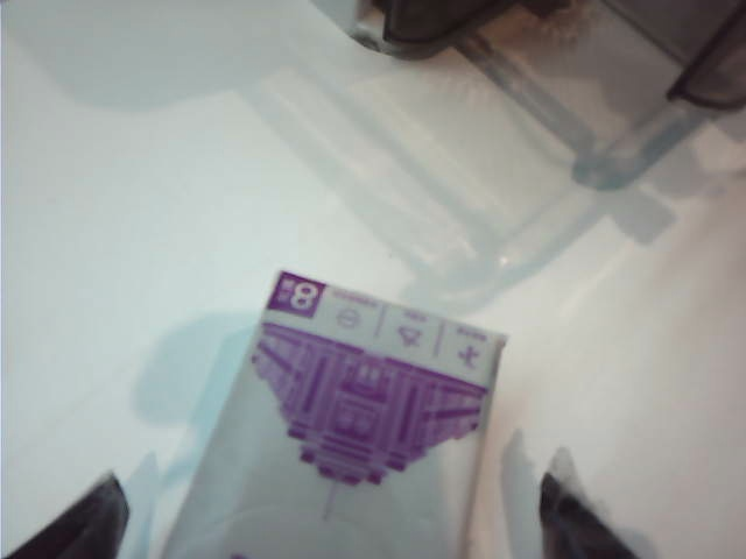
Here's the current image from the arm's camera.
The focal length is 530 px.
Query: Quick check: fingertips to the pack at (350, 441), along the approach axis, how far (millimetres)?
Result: Close to 9 mm.
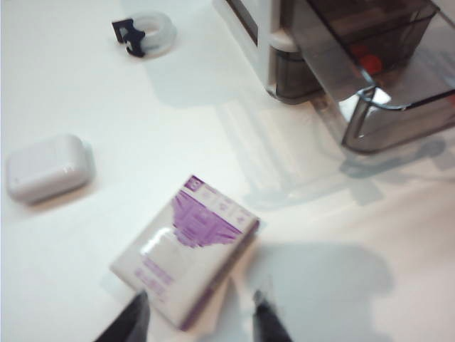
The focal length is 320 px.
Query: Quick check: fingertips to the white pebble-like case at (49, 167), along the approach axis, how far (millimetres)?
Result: Close to 135 mm.
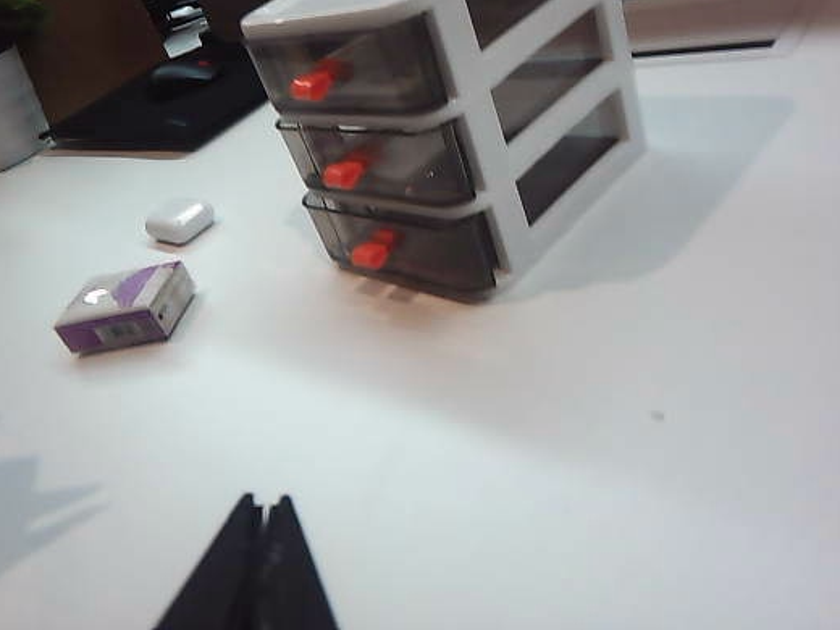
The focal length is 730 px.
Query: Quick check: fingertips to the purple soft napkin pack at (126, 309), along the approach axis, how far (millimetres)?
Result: Close to 304 mm.
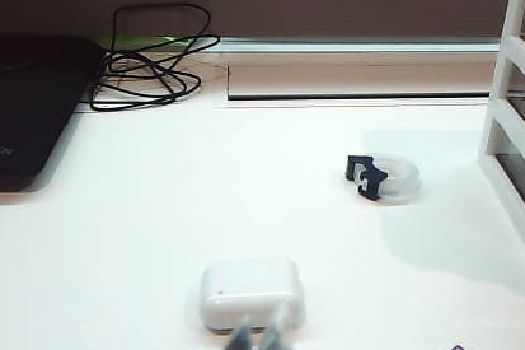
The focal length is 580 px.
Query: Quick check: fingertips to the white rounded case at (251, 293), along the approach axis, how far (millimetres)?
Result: Close to 154 mm.
